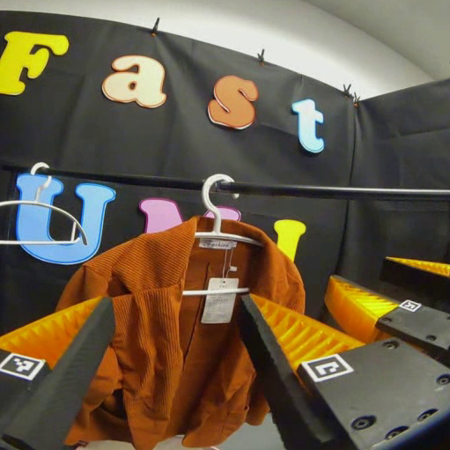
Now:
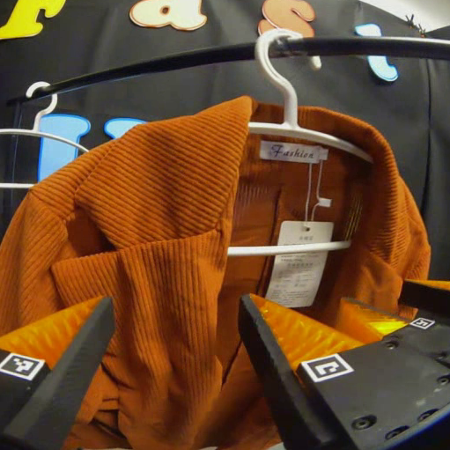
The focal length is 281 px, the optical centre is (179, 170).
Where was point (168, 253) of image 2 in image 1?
[156, 294]
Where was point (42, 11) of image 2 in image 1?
[25, 70]
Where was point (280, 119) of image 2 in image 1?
[211, 228]
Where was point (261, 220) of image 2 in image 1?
[198, 277]
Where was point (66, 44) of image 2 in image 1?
[45, 109]
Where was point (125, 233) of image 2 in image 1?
[135, 286]
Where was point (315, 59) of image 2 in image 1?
[237, 195]
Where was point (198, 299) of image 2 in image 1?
[170, 315]
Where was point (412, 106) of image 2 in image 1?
[335, 173]
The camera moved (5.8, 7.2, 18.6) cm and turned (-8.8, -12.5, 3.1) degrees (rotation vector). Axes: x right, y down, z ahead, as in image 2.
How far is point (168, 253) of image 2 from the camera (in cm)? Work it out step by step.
Same point in image 1: (156, 294)
Lens distortion: too large to triangulate
Estimated depth: about 15.7 cm
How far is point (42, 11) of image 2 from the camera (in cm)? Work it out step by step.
Same point in image 1: (25, 70)
Lens distortion: too large to triangulate
Estimated depth: about 73.1 cm
